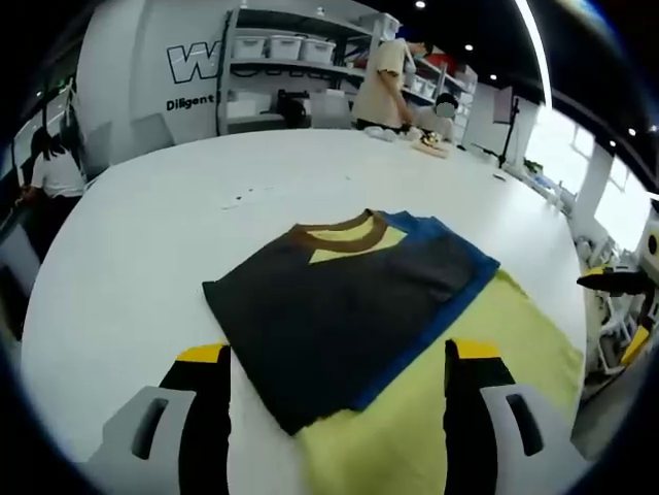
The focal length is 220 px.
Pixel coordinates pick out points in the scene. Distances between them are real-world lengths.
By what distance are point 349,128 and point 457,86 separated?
115.31 inches

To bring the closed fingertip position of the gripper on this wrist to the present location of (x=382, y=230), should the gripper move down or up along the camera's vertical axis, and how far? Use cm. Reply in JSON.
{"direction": "up", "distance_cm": 7.3}

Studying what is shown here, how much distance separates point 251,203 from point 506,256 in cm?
44.4

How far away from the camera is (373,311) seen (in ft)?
0.611

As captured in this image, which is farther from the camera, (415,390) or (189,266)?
(189,266)

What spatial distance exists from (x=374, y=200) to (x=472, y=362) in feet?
1.098

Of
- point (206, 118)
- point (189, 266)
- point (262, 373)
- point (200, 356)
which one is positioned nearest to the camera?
point (200, 356)

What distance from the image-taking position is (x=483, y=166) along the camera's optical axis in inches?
42.48

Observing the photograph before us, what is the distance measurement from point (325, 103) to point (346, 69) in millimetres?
521

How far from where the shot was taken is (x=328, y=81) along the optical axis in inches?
88.66

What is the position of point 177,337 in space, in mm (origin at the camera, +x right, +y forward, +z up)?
(-133, 139, -77)

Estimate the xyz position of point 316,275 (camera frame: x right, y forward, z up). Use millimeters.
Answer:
(-17, 213, -28)

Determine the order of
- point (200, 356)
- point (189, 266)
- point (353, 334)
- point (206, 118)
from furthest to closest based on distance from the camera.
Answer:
point (206, 118) > point (189, 266) > point (353, 334) > point (200, 356)

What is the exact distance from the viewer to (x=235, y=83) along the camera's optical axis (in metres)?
1.644

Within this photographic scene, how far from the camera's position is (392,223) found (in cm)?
31.1

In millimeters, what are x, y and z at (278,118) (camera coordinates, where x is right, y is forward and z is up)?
(-503, 1679, 1162)

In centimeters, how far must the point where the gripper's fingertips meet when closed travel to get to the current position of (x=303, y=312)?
5.7

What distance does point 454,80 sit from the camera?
254.4cm

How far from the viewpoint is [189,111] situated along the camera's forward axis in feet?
5.127

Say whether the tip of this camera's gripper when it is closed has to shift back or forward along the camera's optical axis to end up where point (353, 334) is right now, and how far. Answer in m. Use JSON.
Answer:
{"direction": "forward", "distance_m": 0.043}

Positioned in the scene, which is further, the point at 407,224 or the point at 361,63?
the point at 361,63

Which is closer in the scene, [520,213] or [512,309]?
[512,309]

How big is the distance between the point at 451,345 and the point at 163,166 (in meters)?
0.684

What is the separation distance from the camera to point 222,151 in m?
0.535

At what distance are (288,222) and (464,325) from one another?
249mm

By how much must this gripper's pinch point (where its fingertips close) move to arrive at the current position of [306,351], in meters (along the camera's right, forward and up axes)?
(-0.018, 0.026, -0.027)

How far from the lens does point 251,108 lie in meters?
1.529
